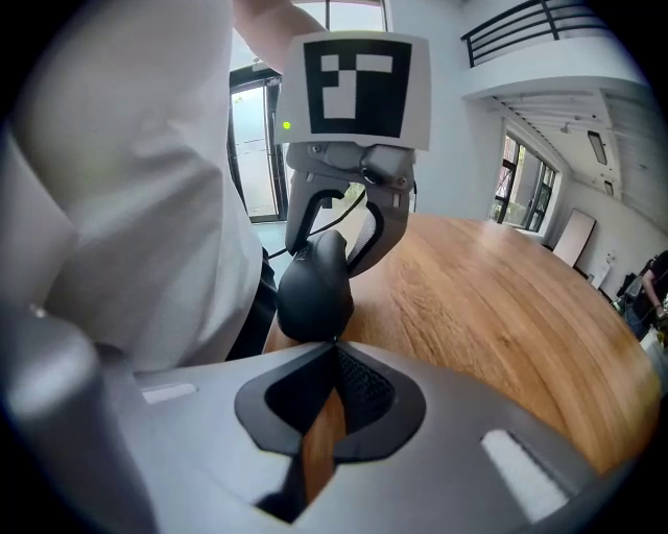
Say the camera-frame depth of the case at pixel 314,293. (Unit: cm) Roughly 12.3 cm.
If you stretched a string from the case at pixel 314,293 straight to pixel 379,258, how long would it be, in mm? Roughly 86 mm.
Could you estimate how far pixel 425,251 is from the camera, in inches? Roughly 11.8 in.
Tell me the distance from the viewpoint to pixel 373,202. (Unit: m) Roughly 0.132 m.
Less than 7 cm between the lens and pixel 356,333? No.
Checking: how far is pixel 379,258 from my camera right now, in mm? Roughly 171 mm.
